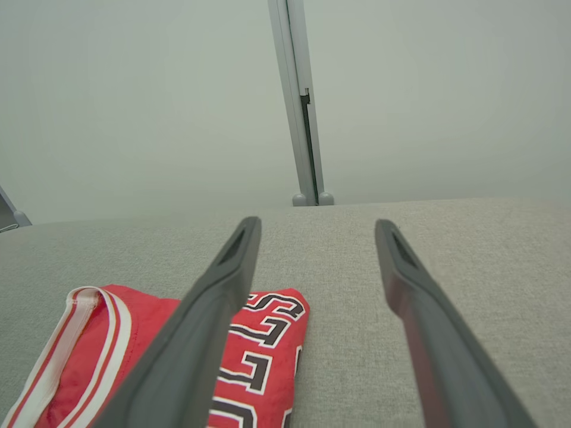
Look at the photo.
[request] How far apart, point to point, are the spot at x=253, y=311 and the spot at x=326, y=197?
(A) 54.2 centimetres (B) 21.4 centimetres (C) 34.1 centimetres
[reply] (A)
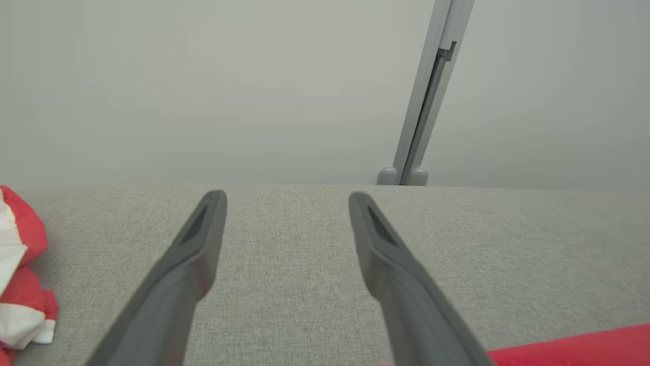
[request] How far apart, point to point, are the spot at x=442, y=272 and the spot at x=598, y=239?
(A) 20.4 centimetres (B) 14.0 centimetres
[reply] (A)
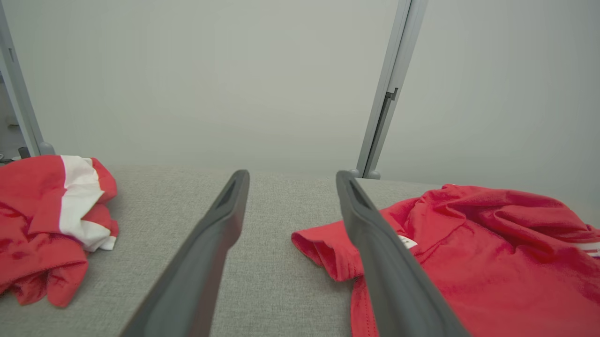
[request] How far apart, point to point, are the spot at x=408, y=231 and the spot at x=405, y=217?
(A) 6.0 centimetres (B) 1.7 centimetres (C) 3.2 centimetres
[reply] (C)
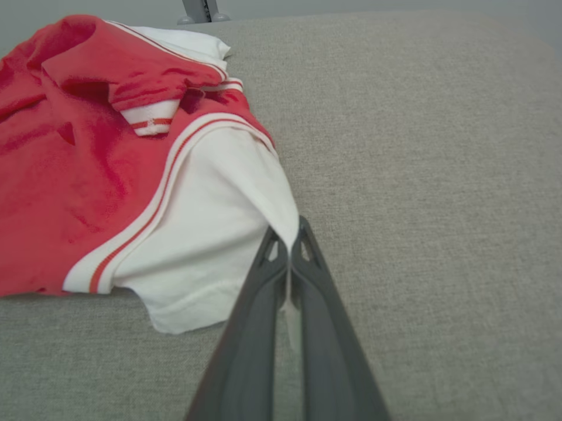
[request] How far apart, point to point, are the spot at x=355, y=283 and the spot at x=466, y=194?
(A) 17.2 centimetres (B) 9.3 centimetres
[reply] (B)
